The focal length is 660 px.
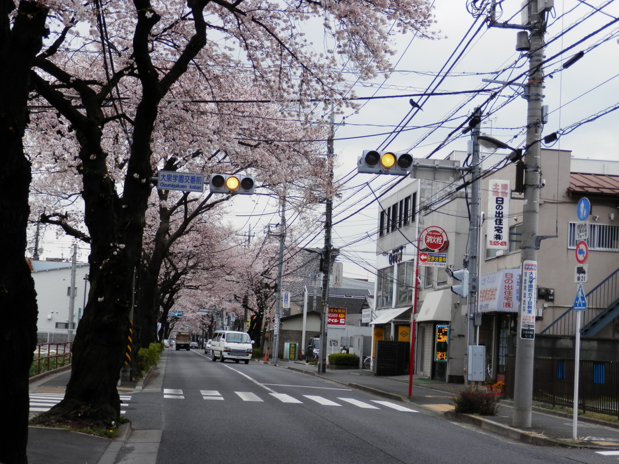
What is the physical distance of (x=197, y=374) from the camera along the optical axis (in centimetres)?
2645

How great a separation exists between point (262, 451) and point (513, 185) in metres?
16.7

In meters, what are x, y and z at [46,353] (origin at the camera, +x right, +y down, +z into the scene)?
(-12.01, 5.54, 30.05)

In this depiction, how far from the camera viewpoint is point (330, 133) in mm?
27625

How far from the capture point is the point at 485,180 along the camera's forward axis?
26.2m

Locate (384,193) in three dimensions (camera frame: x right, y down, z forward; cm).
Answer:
(367, -189, 3203)

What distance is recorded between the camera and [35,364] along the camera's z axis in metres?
20.7

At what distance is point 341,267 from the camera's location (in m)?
40.4

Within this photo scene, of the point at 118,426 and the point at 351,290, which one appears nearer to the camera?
the point at 118,426

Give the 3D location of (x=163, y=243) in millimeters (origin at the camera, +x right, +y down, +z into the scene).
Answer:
(-5112, 419, 23062)

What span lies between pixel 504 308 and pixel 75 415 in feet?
50.5

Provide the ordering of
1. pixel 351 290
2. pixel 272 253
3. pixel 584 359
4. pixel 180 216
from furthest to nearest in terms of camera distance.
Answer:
pixel 351 290 > pixel 272 253 > pixel 180 216 > pixel 584 359

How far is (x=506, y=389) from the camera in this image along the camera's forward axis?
64.4 feet

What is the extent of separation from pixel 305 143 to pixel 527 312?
1085 centimetres

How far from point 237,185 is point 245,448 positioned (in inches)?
251

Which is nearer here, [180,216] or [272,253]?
[180,216]

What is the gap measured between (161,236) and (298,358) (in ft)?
98.4

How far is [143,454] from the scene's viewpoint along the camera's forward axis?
28.3ft

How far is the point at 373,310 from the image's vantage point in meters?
39.9

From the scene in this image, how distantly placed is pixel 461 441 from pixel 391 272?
25.3 meters

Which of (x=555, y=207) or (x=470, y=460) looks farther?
(x=555, y=207)

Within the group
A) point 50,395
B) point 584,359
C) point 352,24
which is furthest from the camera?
point 584,359

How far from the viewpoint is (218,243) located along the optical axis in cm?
4162
